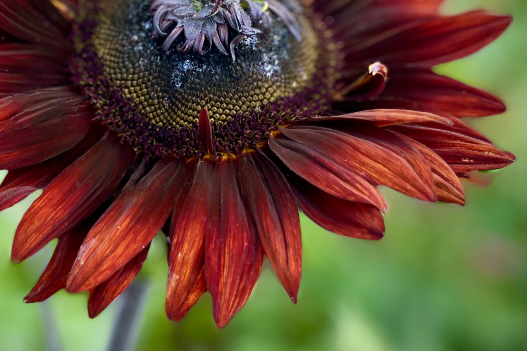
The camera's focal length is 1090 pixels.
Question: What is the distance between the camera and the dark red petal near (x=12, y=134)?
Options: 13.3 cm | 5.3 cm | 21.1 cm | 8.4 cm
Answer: 21.1 cm

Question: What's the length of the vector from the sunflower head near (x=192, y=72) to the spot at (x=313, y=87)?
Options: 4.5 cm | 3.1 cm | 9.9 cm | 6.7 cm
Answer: 3.1 cm

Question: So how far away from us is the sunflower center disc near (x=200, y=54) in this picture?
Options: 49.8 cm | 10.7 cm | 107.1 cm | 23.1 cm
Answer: 23.1 cm

